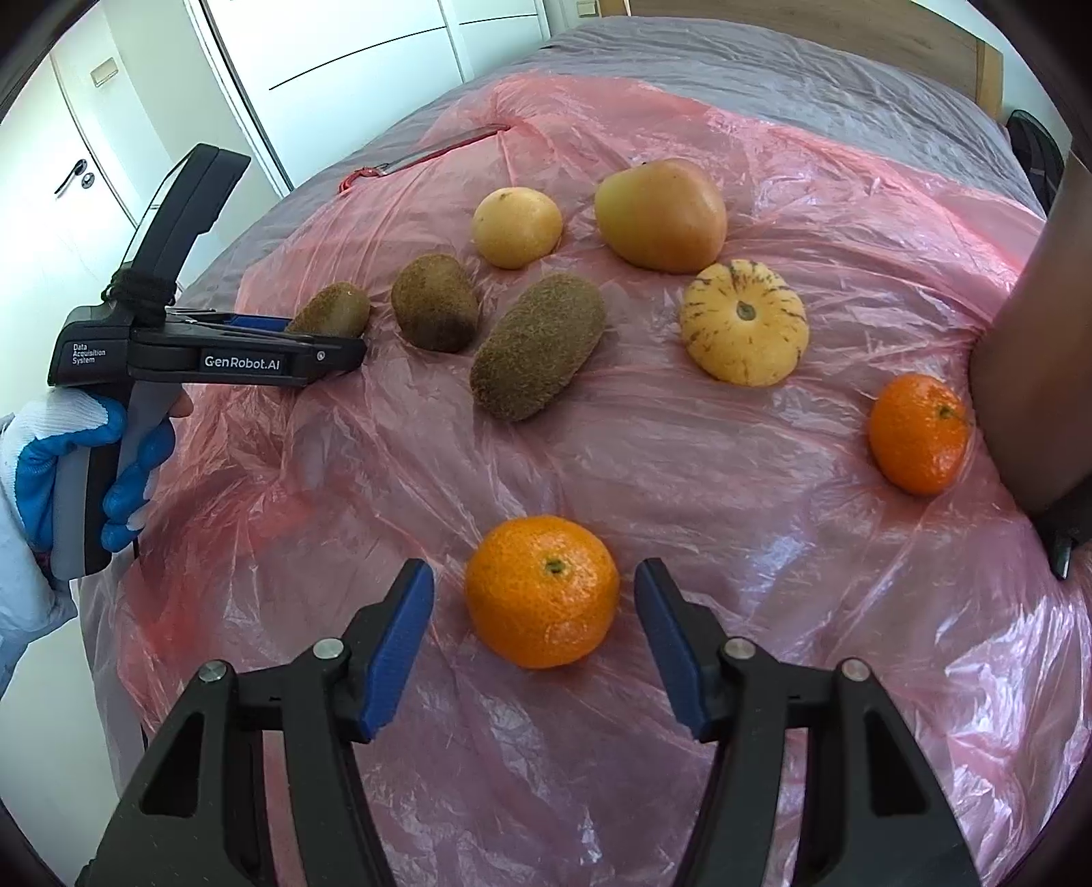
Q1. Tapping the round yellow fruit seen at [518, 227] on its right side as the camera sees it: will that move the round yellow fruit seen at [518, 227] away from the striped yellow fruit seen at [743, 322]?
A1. yes

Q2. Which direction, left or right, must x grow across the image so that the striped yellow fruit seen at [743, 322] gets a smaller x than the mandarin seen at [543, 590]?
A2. left

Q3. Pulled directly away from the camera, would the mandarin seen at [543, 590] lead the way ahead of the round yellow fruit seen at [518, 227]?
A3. no

